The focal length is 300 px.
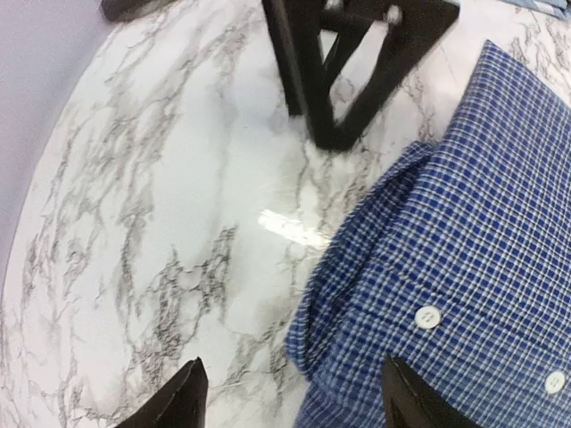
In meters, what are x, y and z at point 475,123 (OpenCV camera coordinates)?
(0.102, -0.053, 0.139)

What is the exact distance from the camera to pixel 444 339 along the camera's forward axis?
0.419 ft

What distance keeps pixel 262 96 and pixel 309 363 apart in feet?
0.664

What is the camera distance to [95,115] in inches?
11.19

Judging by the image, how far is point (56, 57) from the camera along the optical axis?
0.282 meters

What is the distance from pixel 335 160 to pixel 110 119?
247mm

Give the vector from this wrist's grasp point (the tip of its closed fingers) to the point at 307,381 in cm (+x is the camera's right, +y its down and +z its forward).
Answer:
(0.9, 4.9, 7.9)

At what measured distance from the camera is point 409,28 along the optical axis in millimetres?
84

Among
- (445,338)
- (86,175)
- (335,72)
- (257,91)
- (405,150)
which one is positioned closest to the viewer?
(445,338)

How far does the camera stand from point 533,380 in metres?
0.107

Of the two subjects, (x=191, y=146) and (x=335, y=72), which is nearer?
(x=335, y=72)

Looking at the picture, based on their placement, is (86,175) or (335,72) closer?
(335,72)

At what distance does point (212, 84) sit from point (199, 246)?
146 millimetres

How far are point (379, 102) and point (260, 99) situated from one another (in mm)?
147

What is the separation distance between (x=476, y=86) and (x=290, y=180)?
5.54 inches

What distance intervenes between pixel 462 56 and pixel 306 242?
0.668 feet

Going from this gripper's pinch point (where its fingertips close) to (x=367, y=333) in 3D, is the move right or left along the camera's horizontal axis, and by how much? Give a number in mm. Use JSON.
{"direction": "right", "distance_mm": 37}

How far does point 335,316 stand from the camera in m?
0.176

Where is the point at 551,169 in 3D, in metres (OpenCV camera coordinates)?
(0.152, -0.029, 0.129)

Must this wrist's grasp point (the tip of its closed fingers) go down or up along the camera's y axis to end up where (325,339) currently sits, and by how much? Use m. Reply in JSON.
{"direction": "down", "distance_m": 0.020}

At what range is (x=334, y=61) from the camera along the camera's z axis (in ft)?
0.546

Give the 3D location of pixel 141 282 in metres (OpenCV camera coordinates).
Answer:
(-0.126, 0.053, 0.229)

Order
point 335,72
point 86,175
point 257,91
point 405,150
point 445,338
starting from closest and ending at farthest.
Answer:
point 445,338 < point 335,72 < point 405,150 < point 257,91 < point 86,175

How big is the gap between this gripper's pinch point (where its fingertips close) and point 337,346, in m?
0.057

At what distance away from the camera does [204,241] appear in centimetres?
22.1

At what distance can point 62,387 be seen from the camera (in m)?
0.235

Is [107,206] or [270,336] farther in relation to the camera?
[107,206]
